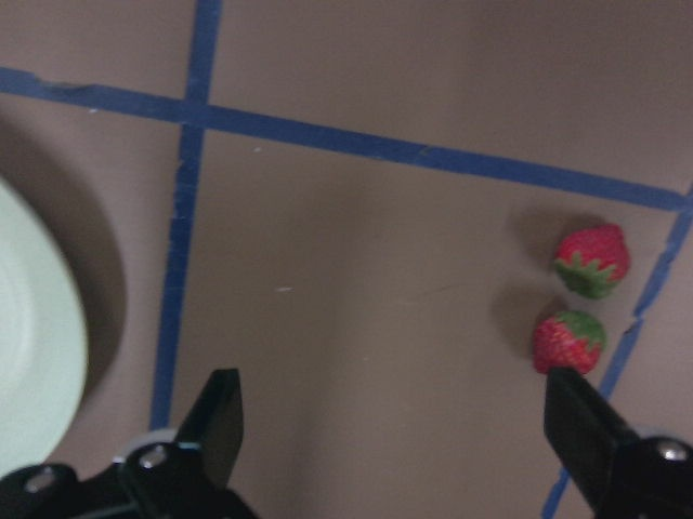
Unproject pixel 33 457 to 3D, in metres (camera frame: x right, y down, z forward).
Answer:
(-0.150, 0.093, 0.234)

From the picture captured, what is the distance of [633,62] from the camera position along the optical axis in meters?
0.219

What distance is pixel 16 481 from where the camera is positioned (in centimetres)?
9.2

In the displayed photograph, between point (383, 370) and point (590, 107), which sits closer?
point (590, 107)

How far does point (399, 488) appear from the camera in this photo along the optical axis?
0.293 metres

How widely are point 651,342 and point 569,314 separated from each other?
6.6 centimetres

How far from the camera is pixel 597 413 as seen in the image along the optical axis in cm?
11.6

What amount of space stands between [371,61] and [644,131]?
12.9cm

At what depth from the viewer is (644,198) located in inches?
9.55

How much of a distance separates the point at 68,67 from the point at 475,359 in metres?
0.229

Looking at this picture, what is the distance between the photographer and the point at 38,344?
0.754 ft

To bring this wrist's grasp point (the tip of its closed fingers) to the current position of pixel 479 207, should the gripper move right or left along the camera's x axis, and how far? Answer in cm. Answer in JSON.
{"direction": "right", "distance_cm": 4.6}

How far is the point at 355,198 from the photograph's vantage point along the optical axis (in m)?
0.230

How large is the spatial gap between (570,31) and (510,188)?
0.069 meters

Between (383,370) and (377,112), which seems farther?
(383,370)

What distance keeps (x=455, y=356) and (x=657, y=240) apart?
4.57 inches

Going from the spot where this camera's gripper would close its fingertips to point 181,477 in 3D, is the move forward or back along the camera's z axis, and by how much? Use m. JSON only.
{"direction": "back", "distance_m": 0.065}

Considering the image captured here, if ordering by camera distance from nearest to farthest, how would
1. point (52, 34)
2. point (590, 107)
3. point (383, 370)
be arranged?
point (52, 34), point (590, 107), point (383, 370)

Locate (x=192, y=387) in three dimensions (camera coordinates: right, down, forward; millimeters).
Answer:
(-83, 66, 257)

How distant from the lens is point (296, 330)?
251mm

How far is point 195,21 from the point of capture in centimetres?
19.9

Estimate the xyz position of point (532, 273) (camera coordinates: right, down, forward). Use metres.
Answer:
(0.088, 0.007, 0.252)

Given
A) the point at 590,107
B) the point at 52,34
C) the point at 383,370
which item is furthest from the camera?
the point at 383,370

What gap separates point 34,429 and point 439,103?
238 mm

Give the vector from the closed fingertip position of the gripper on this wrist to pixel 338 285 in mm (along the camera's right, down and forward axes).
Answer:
(-20, -25, 85)

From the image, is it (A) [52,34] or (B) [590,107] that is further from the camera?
(B) [590,107]

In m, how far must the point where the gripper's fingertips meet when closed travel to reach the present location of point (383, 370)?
0.107
